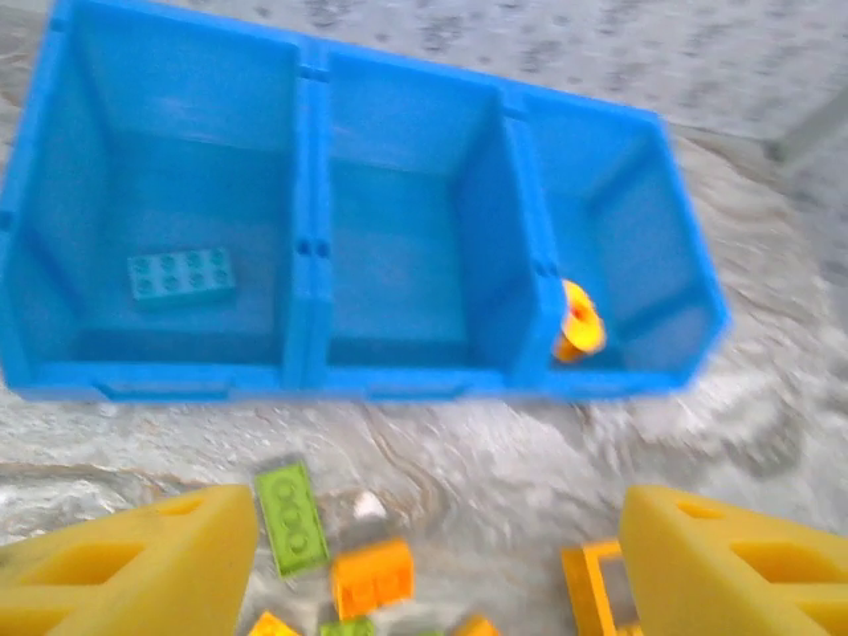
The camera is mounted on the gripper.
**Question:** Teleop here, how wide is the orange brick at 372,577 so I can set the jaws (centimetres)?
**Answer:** 5.0 centimetres

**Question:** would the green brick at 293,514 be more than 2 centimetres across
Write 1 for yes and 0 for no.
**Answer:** 1

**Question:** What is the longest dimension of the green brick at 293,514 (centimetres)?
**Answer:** 6.5 centimetres

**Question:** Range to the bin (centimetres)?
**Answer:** 29.4 centimetres

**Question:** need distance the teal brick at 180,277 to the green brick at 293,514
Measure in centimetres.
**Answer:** 17.5 centimetres

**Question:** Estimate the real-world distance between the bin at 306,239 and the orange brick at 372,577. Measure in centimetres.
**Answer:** 20.4 centimetres

